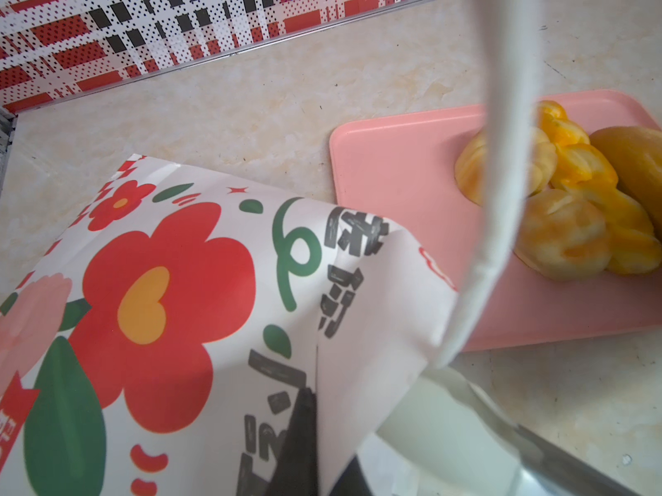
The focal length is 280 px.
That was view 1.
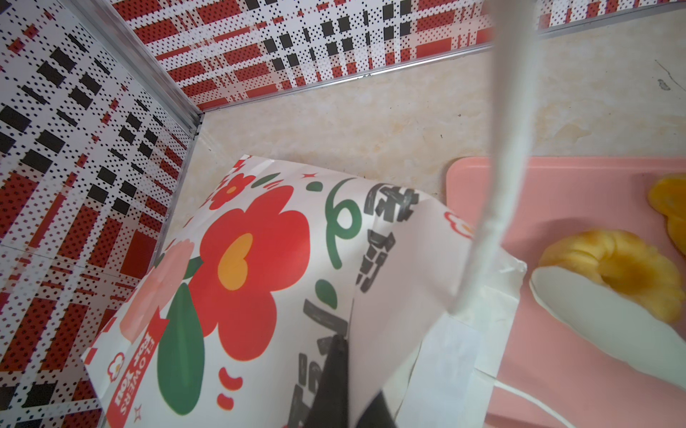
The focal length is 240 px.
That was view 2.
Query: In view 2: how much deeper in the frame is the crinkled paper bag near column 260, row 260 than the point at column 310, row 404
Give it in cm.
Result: 6.9
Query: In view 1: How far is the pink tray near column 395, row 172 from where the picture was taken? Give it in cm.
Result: 33.2
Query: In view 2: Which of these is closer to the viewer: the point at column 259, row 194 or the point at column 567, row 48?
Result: point at column 259, row 194
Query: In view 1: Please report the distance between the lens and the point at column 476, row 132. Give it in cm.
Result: 35.5
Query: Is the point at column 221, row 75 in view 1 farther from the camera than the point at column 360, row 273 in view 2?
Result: Yes.
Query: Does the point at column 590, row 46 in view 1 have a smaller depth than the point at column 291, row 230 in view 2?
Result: No.
